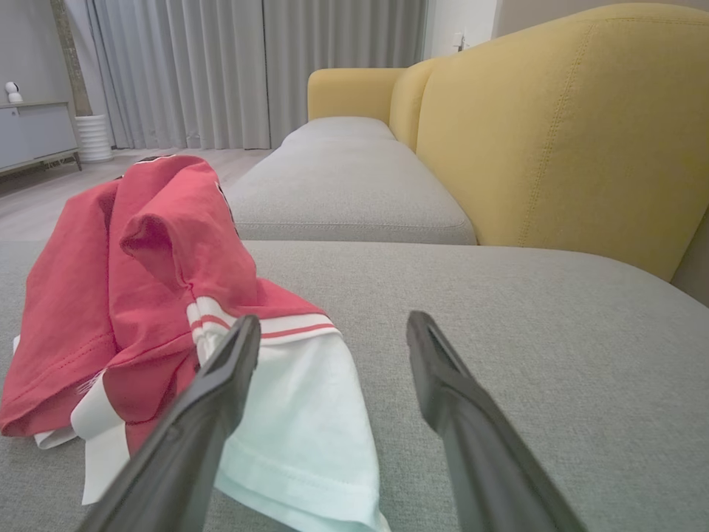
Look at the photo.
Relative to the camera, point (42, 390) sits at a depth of 0.19 m.
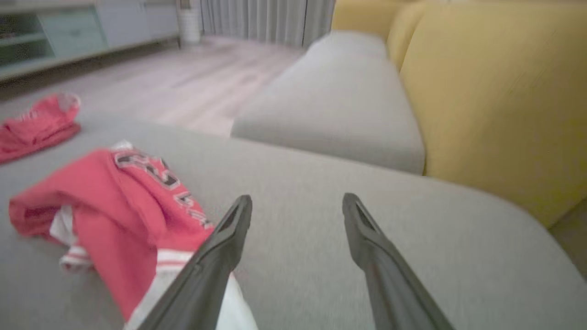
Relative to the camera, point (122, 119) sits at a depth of 0.51 m.
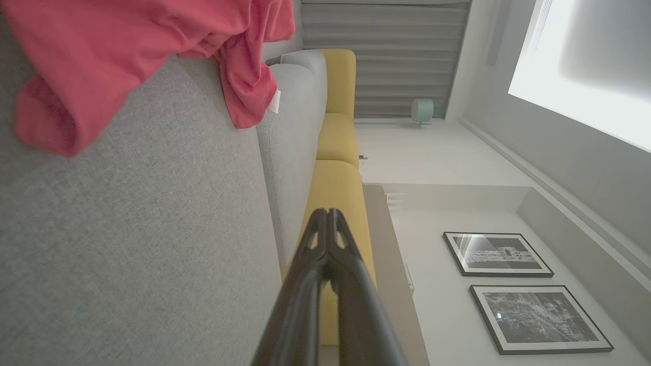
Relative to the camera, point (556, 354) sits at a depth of 1.21 m.
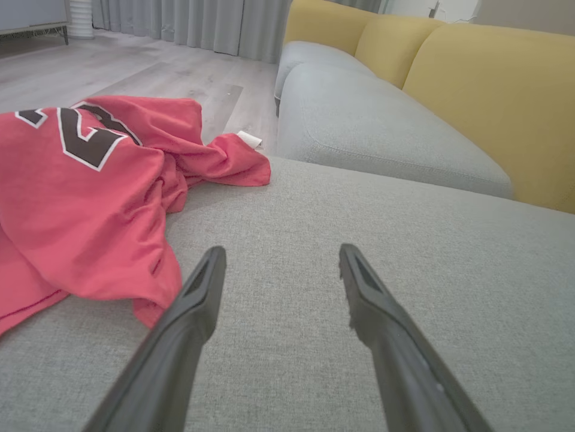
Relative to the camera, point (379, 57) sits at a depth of 1.93 m.
